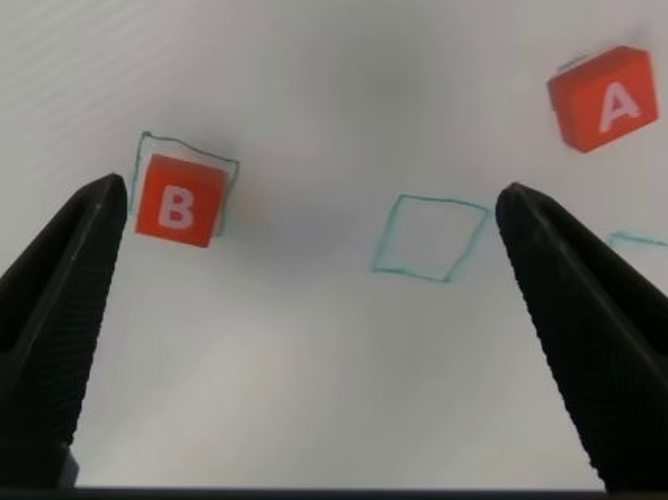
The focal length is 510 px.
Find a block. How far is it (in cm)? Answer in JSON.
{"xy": [602, 94], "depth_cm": 18.7}
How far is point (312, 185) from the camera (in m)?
0.213
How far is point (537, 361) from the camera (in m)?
0.269
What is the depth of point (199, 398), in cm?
26.3
